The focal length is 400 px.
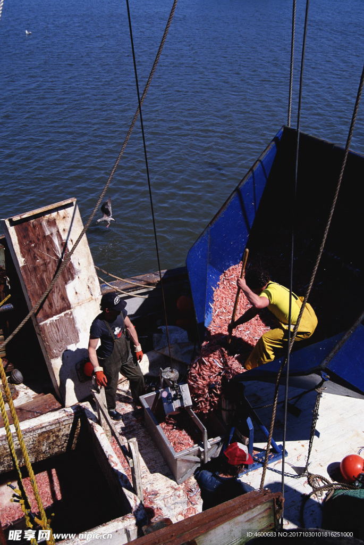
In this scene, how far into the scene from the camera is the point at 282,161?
6684 mm

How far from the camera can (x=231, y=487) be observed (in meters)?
3.35

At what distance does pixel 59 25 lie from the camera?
2892 centimetres

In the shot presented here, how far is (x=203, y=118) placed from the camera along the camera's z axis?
57.4 ft

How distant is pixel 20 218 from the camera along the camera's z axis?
4.41m

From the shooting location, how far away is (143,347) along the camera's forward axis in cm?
575

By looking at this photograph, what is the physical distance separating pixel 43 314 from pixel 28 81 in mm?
19097

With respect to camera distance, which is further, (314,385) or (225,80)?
(225,80)

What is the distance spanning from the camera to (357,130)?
16.3 meters

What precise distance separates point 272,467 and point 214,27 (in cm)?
3145

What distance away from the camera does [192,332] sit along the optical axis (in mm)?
5695

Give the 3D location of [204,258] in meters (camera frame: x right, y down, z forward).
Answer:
(0.33, -0.20, 5.87)

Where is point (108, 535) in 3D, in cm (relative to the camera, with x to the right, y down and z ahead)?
(-62, 224, 344)

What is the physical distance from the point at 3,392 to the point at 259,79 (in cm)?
2003

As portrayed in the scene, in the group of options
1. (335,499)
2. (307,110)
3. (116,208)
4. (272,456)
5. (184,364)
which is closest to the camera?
(335,499)

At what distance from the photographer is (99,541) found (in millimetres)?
3395

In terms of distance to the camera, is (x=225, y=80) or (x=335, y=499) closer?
(x=335, y=499)

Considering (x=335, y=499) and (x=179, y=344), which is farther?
(x=179, y=344)

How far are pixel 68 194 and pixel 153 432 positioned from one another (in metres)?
10.5

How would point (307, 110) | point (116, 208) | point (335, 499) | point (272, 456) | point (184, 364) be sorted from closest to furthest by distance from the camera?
point (335, 499), point (272, 456), point (184, 364), point (116, 208), point (307, 110)

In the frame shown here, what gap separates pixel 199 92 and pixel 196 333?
1685cm

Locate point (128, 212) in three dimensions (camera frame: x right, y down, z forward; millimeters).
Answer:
(-1711, -1922, 12852)

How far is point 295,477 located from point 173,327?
2.46 m
